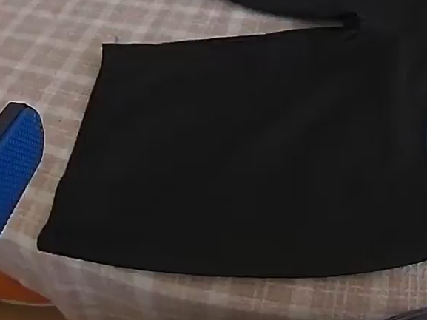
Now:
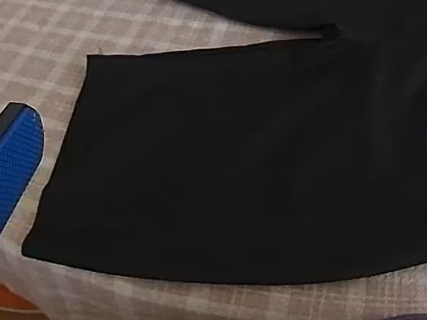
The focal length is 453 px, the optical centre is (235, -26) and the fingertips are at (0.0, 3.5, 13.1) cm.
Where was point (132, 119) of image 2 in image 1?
[149, 109]
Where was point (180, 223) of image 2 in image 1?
[200, 215]
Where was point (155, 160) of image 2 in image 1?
[173, 151]
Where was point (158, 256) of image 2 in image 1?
[172, 250]
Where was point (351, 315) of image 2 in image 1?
[375, 308]
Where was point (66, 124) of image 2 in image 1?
[81, 114]
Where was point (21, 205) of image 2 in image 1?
[33, 199]
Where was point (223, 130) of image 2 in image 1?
[243, 120]
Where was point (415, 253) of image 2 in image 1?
out of view
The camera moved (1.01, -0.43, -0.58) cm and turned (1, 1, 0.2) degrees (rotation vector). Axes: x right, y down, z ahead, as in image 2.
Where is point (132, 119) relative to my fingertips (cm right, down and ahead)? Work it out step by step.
Match in image 1: (149, 109)
Lens distortion: too large to triangulate
Depth ~ 34.0 cm
Right of the camera ~ -8.2 cm
Down from the camera ~ 11.5 cm
From the fingertips = (right, down, depth) - fingertips = (-8.2, 11.5, 34.0) - (0.0, 3.5, 13.1) = (-8.2, 8.0, 20.9) cm
Between the fingers? no
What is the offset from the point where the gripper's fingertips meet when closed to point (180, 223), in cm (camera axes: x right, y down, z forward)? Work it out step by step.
Match in image 1: (200, 215)
Lens distortion: too large to triangulate
Depth ~ 26.3 cm
Right of the camera ~ -3.6 cm
Down from the camera ~ 16.3 cm
From the fingertips = (right, down, depth) - fingertips = (-3.6, 16.3, 26.3) - (0.0, 3.5, 13.1) = (-3.6, 12.8, 13.2) cm
Between the fingers? no
